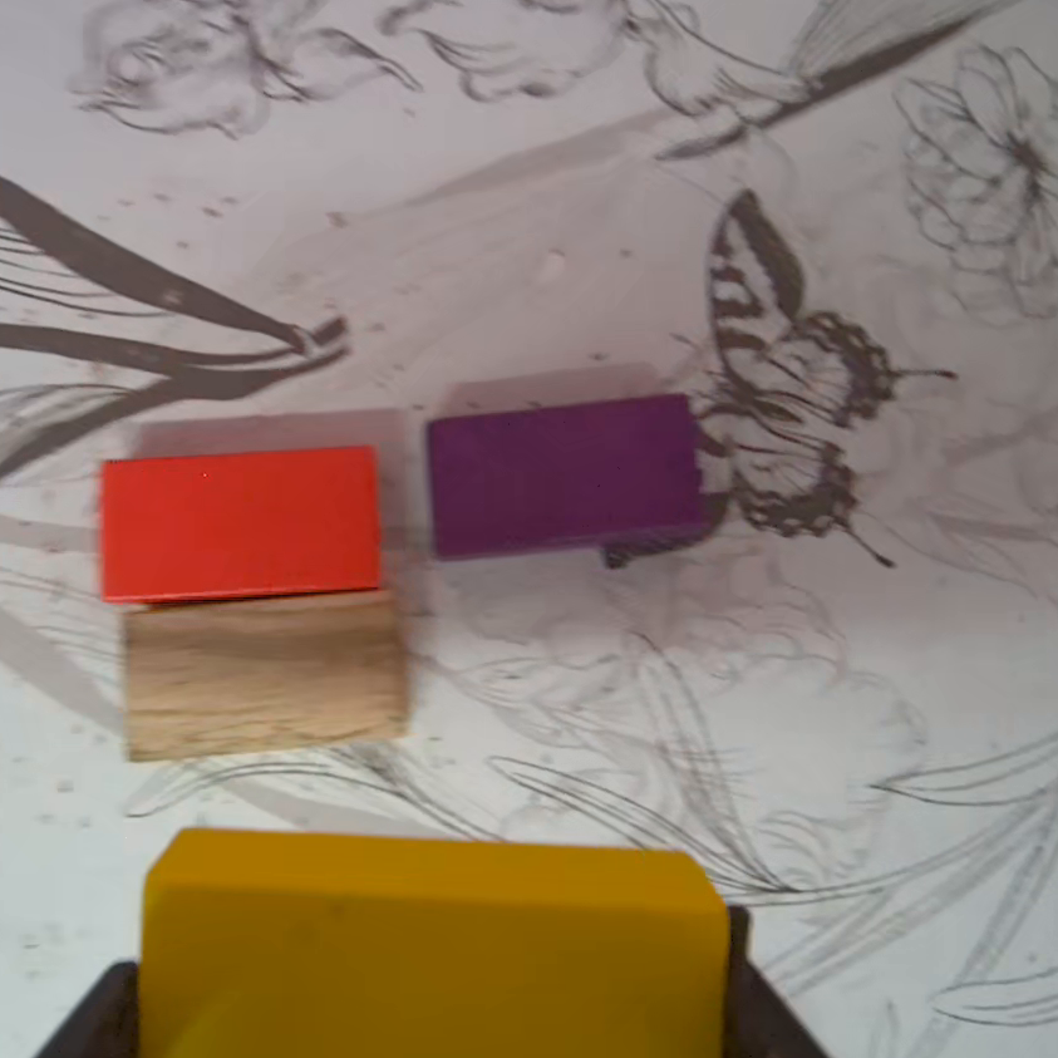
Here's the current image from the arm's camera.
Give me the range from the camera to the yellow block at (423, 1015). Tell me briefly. The yellow block at (423, 1015) is at a depth of 8.8 cm.
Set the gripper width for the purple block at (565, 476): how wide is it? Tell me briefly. The real-world width of the purple block at (565, 476) is close to 2.9 cm.
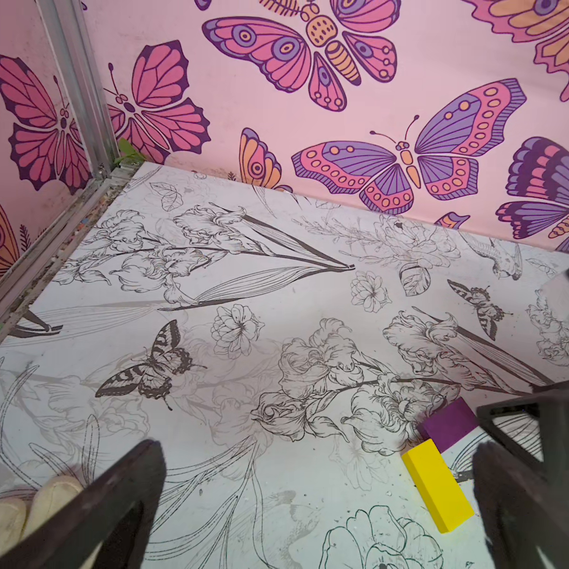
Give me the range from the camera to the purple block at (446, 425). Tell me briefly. The purple block at (446, 425) is at a depth of 31.2 cm.
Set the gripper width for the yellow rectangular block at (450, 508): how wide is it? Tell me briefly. The real-world width of the yellow rectangular block at (450, 508) is close to 3.3 cm.
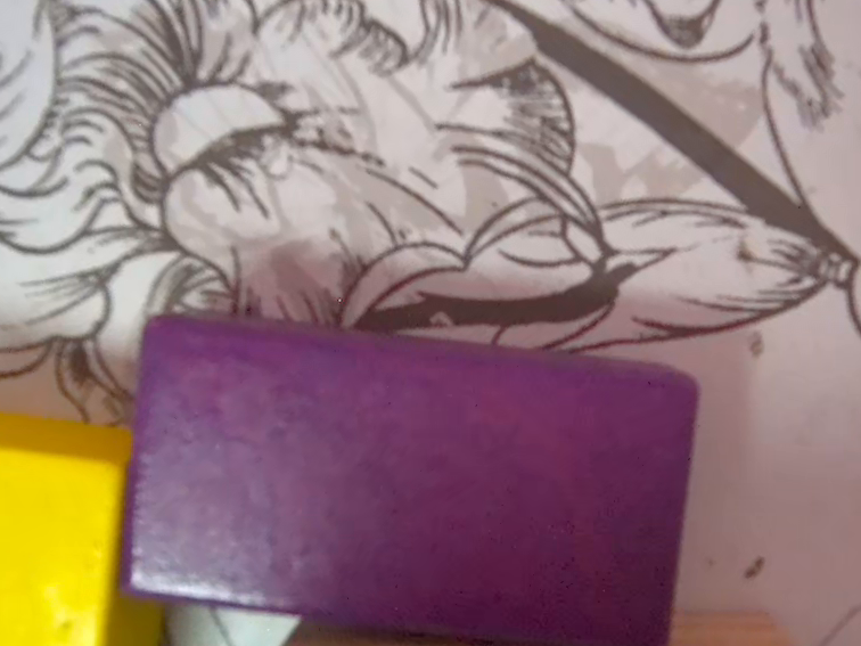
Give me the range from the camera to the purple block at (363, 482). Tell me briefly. The purple block at (363, 482) is at a depth of 8.2 cm.
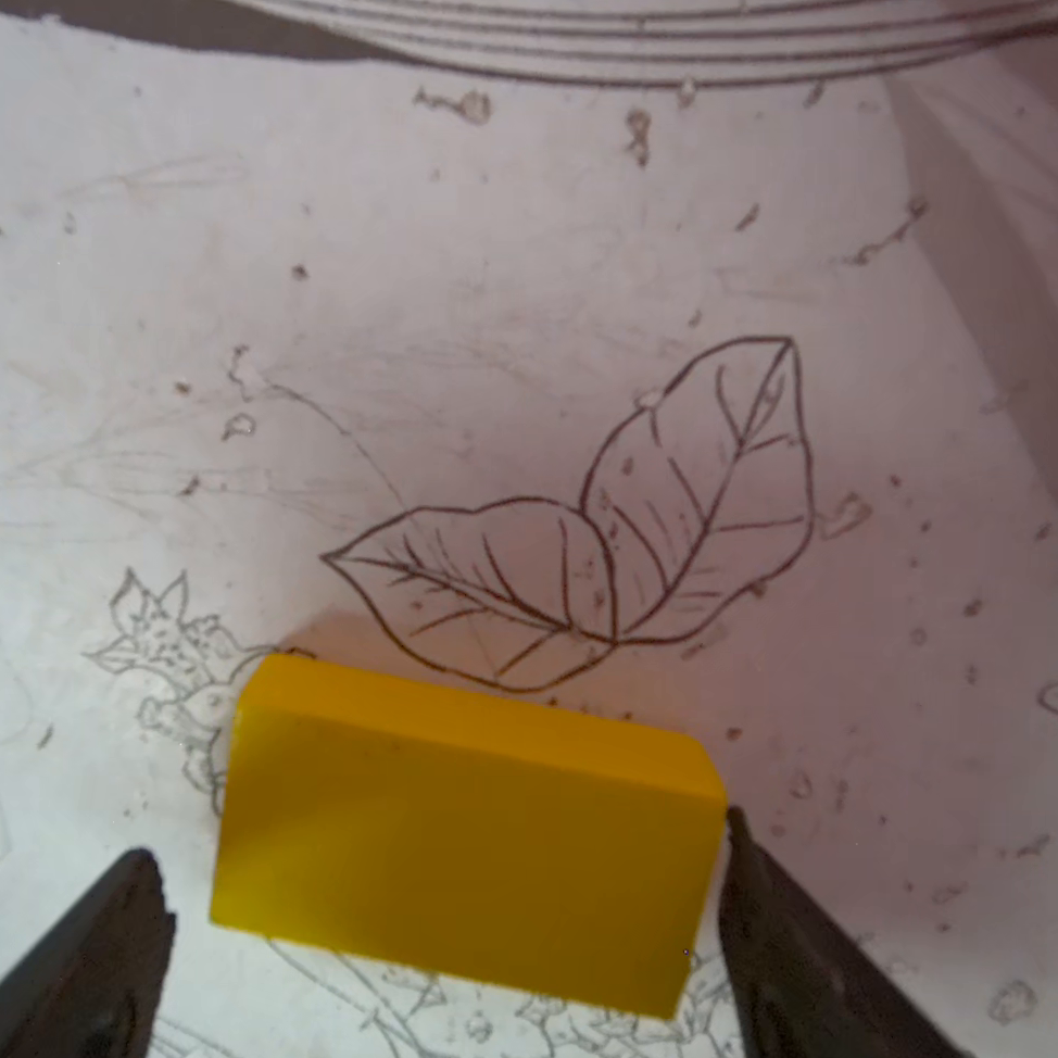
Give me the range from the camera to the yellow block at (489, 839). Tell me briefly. The yellow block at (489, 839) is at a depth of 8.9 cm.
